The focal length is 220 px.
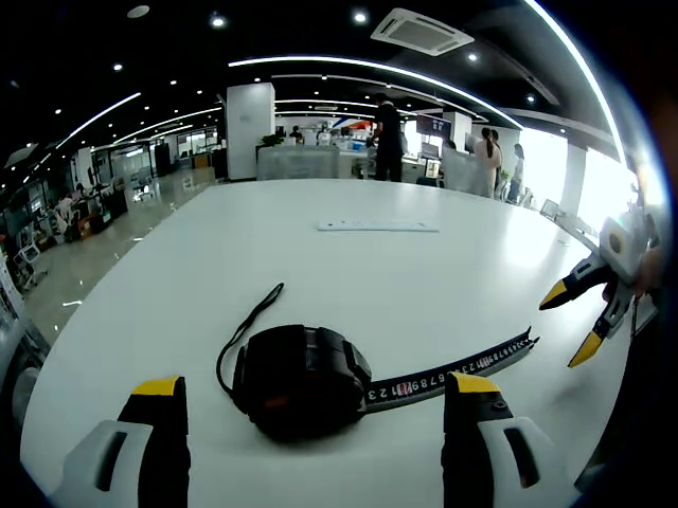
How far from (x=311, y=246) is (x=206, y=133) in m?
6.310

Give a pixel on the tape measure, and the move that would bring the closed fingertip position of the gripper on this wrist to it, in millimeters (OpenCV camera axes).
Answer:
(302,379), offset (-16, 1, -7)

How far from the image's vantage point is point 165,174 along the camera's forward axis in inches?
178.85

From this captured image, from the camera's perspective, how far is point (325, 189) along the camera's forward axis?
0.784 metres

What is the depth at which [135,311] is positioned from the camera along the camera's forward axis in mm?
231

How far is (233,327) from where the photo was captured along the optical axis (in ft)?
0.767

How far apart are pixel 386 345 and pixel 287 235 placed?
11.77 inches

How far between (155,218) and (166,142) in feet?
12.689

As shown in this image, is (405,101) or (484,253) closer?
(484,253)

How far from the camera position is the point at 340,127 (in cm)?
531.5

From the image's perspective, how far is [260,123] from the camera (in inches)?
170.43

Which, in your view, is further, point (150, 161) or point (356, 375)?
point (150, 161)

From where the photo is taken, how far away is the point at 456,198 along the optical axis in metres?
0.881

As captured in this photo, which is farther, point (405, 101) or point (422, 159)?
point (405, 101)

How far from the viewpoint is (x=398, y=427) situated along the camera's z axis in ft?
0.473

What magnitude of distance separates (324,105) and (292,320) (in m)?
6.643

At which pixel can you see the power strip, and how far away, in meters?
(378, 224), 0.511 meters

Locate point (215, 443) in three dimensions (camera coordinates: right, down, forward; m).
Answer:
(-0.088, 0.142, 0.122)

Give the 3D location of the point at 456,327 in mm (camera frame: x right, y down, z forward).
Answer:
(162, 76, 240)
